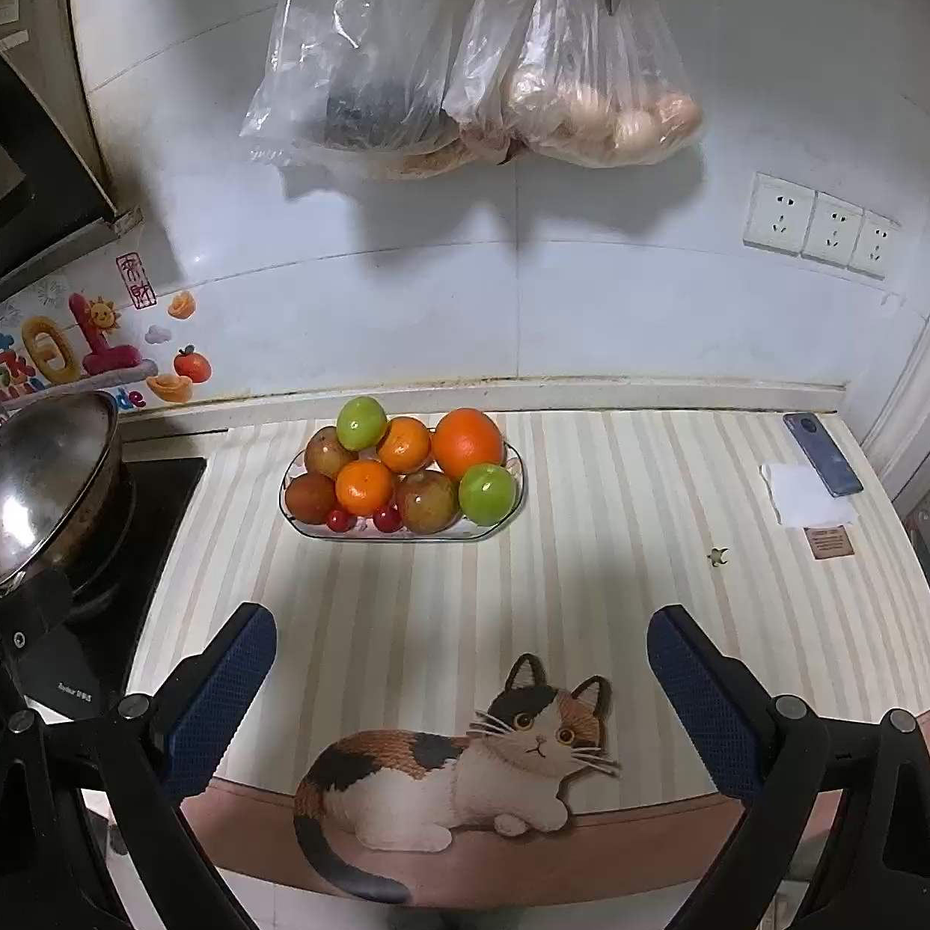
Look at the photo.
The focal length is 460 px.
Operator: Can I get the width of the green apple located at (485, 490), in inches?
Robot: 2.2 inches.
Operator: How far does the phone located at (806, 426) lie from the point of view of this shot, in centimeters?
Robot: 54.8 centimeters.
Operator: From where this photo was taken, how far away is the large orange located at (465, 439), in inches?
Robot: 18.8 inches.
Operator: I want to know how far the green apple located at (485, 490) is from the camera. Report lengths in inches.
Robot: 17.2 inches.
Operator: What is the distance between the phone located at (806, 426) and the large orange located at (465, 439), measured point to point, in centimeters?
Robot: 52.0 centimeters.
